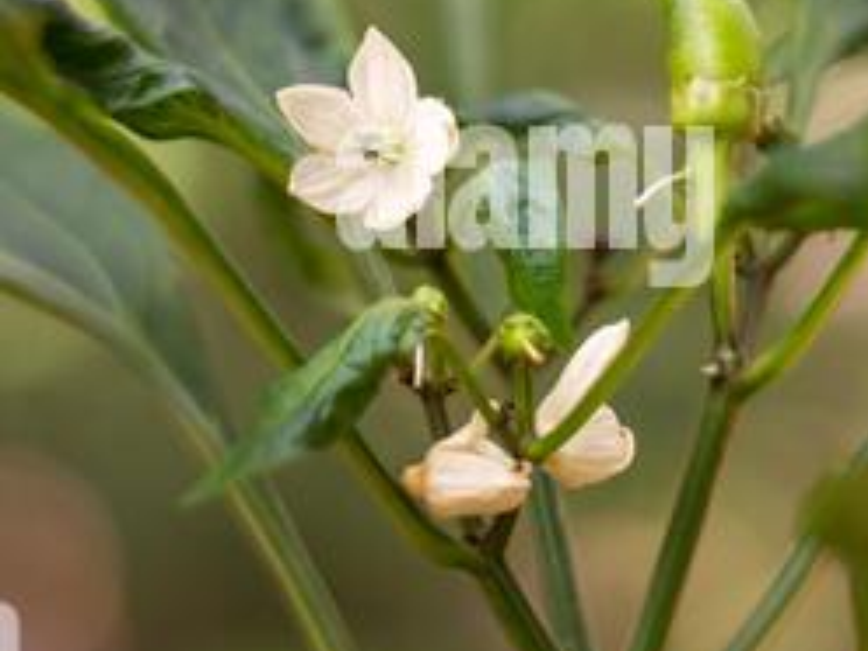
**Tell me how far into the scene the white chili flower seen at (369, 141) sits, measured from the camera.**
32.0cm.

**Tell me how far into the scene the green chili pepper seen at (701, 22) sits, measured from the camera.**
31.0cm.

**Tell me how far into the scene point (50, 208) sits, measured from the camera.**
37.1cm.

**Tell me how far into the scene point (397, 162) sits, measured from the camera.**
32.2cm.

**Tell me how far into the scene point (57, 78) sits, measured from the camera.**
31.3cm.

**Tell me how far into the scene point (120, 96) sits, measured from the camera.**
31.6cm.

